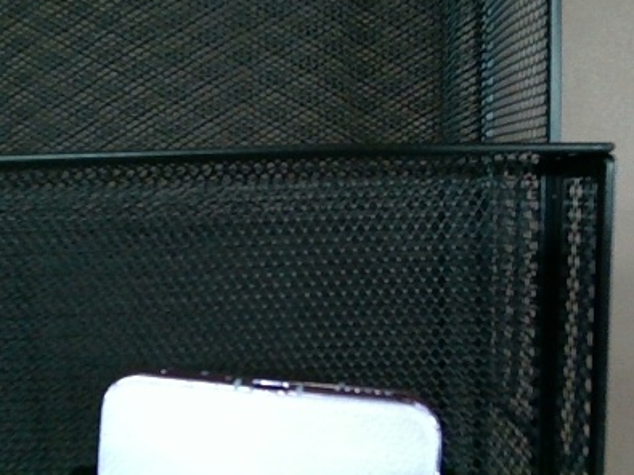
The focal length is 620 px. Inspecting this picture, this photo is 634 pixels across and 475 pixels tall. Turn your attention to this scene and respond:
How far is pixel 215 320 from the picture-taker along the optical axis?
0.293m

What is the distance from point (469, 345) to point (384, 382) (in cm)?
4.5

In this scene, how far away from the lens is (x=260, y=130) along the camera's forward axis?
0.948ft

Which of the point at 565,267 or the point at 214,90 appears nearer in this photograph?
the point at 565,267

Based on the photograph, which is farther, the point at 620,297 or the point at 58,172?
the point at 620,297

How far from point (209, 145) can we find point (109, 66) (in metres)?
0.057

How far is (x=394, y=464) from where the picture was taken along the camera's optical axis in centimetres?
13.3

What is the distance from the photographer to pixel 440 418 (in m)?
0.301

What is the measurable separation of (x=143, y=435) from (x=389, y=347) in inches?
7.02

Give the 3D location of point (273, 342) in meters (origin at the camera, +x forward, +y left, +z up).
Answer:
(0.294, 0.021, -0.050)

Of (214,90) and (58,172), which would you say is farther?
(214,90)

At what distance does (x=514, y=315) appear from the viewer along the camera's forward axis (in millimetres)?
193

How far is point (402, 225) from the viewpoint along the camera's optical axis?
296 mm

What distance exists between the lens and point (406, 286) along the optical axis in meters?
0.297

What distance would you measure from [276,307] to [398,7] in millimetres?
149

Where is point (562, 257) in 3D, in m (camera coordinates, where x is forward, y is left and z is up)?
(0.165, -0.065, -0.005)

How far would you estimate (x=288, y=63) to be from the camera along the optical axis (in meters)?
0.287

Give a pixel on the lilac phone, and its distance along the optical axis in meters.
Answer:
[270, 464], 0.133 meters
